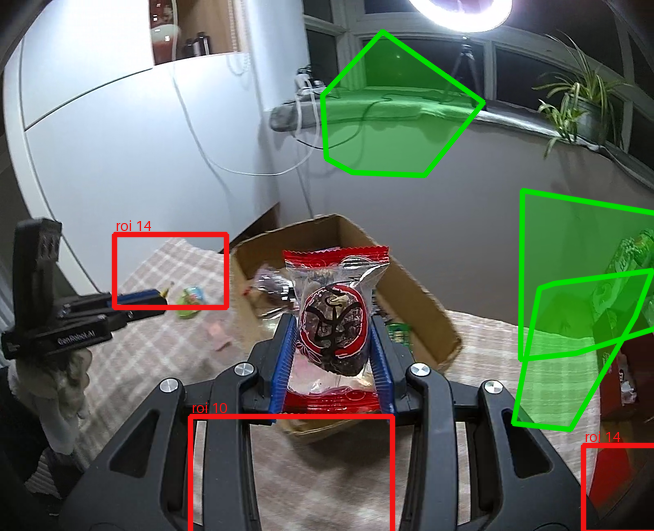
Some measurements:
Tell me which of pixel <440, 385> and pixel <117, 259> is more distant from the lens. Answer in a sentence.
Pixel <117, 259> is further.
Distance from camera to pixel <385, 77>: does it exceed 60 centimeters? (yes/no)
Yes.
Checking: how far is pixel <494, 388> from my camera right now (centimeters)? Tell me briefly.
Approximately 6.0 centimeters.
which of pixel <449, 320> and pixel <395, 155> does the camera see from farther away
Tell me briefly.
Looks like pixel <395, 155>.
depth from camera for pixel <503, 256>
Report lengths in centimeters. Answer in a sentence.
I'd say 56.9 centimeters.
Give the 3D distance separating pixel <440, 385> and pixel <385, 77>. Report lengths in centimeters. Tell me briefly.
Roughly 142.3 centimeters.
